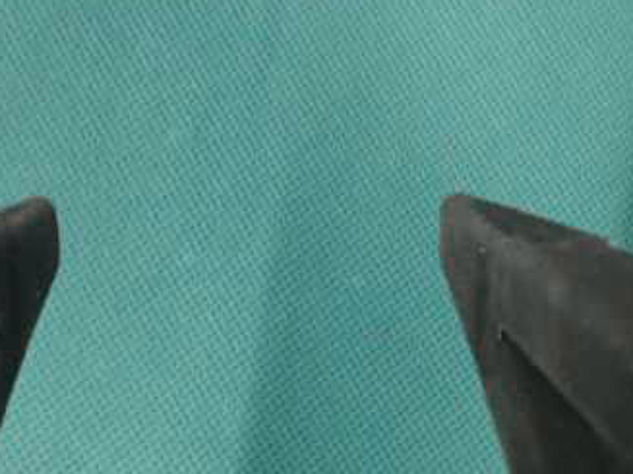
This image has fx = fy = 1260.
Operator: does the camera sit more than 470 mm from the surface at (591, 194)
(yes/no)
Robot: no
Operator: Check whether the distance from the camera to the surface at (20, 385) exceeds 100 mm. (yes/no)
Robot: yes
Operator: what is distance of the surface at (124, 397) to the camera
Use mm. Number only.
Robot: 222
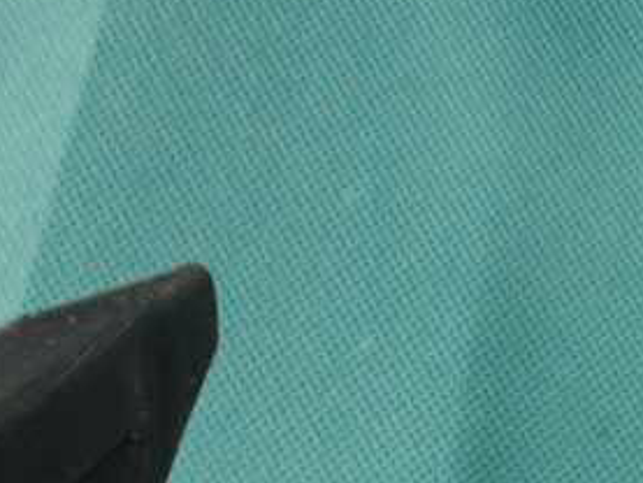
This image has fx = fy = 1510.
Operator: does the camera sit more than 400 mm from the surface at (159, 3)
(yes/no)
Robot: no
Operator: Check whether the distance from the camera to the surface at (226, 133) exceeds 100 mm. (yes/no)
Robot: yes
Operator: what is distance of the surface at (321, 126) to the camera
Use mm. Number only.
Robot: 235
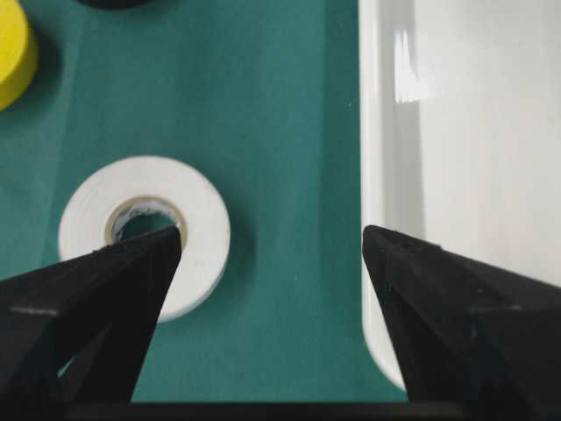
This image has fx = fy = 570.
Operator: does the camera sit more than 100 mm from the surface at (247, 399)
(yes/no)
Robot: yes
Operator: Check whether the distance from the camera to the surface at (431, 210) exceeds 200 mm. (yes/no)
Robot: yes
Operator: what is distance of the surface at (287, 116) to the camera
Use mm. Number only.
Robot: 300
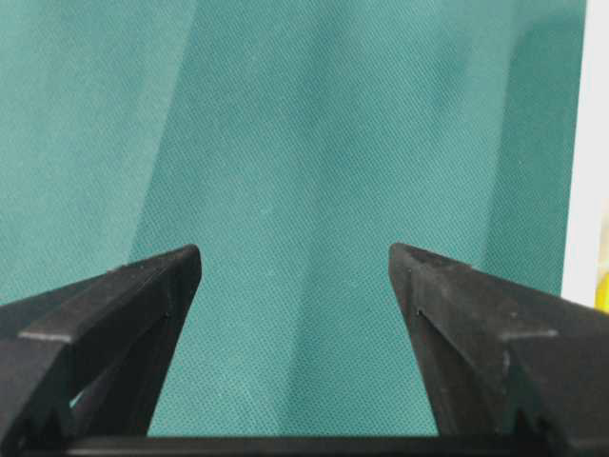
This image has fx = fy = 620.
Operator: does the camera sit more than 500 mm from the surface at (14, 27)
(yes/no)
Robot: no
Operator: Check whether the distance from the camera to the surface at (398, 388) exceeds 500 mm. (yes/no)
Robot: no
Operator: what is distance of the surface at (177, 89) to the camera
Use mm. Number only.
Robot: 236
